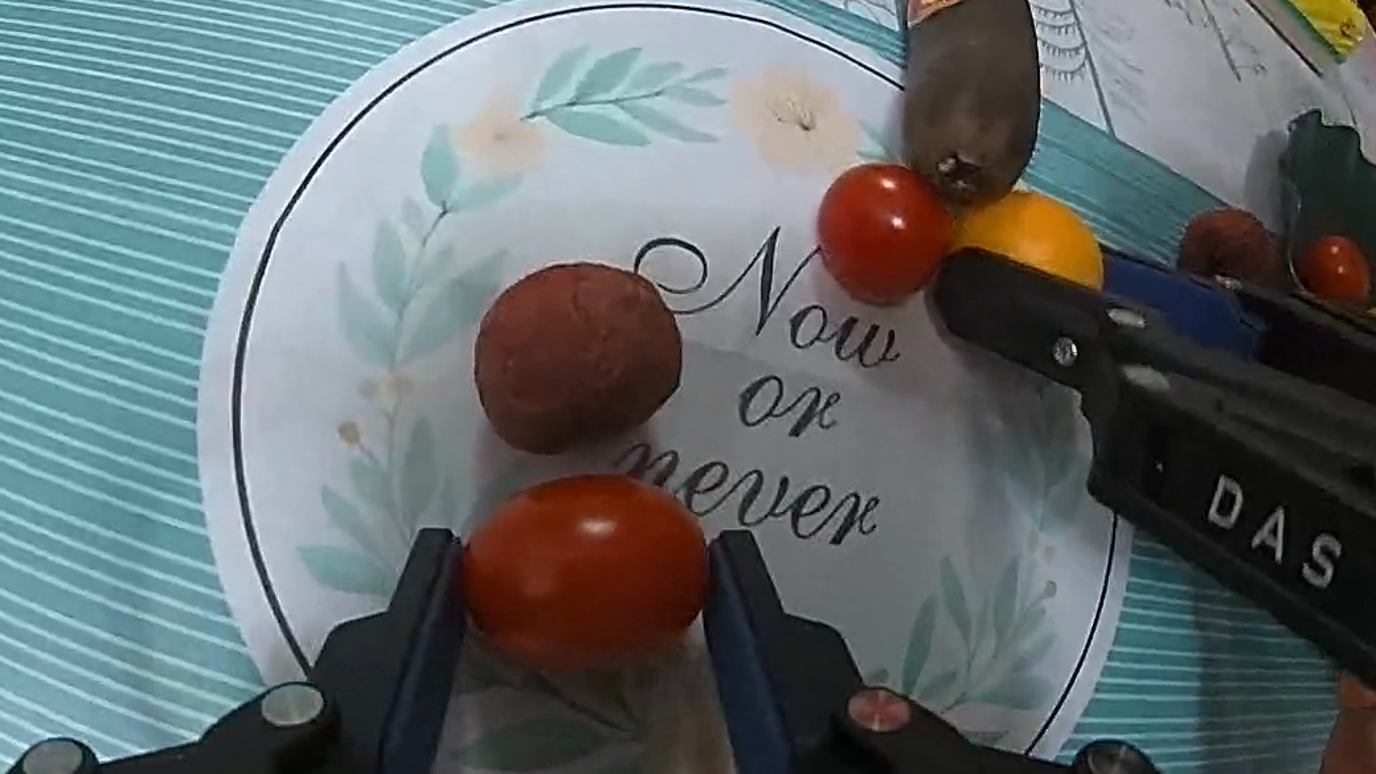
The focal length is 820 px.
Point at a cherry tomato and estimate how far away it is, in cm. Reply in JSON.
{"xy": [580, 573], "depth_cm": 10.5}
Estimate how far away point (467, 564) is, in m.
0.113
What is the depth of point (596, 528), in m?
0.107
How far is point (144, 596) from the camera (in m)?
0.115
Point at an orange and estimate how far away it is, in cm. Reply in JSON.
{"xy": [1022, 226], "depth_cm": 14.9}
